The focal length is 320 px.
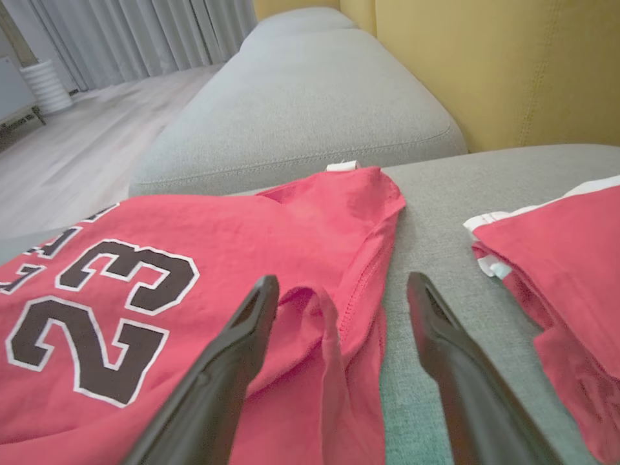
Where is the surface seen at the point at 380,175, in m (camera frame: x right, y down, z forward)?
(0.060, -0.048, 0.269)

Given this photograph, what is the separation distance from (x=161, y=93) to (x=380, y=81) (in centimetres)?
246.1

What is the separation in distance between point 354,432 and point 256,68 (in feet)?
3.06

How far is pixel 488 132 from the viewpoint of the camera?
19.58 inches

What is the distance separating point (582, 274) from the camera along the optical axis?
0.13 m

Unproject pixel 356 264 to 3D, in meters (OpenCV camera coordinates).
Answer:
(0.026, 0.018, 0.179)

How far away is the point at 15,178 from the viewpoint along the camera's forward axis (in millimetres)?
1728

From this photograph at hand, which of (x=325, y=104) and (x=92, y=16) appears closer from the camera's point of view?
(x=325, y=104)

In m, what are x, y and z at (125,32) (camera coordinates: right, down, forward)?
(-1.680, -1.825, 3.136)

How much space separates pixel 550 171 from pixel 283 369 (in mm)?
301

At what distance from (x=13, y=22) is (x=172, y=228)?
11.482 ft

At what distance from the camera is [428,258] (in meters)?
0.20

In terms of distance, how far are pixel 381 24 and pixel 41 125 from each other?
2.67 meters

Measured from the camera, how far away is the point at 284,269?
0.19 meters

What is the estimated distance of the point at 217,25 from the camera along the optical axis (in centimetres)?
311.6

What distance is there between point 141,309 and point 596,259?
237mm

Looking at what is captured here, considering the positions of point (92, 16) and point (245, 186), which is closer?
point (245, 186)

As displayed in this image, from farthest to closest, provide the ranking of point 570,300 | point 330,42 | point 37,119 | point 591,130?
point 37,119
point 330,42
point 591,130
point 570,300

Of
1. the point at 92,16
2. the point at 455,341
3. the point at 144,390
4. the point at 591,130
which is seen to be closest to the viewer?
the point at 455,341

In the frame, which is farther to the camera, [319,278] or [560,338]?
[319,278]

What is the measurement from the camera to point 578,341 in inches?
4.49

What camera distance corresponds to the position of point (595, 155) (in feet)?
0.99

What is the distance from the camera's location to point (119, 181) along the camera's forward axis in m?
1.42
